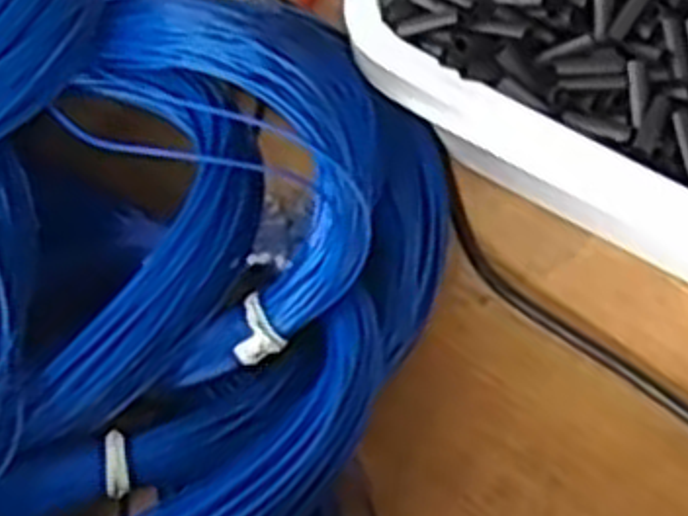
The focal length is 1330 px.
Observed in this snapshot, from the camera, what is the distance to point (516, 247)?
1.790 ft

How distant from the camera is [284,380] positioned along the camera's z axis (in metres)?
0.493

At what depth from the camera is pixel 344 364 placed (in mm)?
483

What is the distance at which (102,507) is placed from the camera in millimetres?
479

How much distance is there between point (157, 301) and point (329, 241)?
0.209 feet

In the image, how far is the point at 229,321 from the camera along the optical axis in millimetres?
498

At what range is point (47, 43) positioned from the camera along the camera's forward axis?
0.496 meters

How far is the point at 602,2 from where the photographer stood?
48.7cm

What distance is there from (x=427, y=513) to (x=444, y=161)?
5.89 inches

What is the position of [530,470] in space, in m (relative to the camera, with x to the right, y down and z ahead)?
(0.068, 0.077, 0.488)

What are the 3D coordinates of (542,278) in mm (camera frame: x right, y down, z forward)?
(80, 8, 536)

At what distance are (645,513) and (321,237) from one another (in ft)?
0.501

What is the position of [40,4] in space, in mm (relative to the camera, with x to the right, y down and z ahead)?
(-109, -92, 493)

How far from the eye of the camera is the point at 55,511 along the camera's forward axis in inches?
18.53

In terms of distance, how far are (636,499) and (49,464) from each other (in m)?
0.203

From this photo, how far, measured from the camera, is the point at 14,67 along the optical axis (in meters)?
0.490
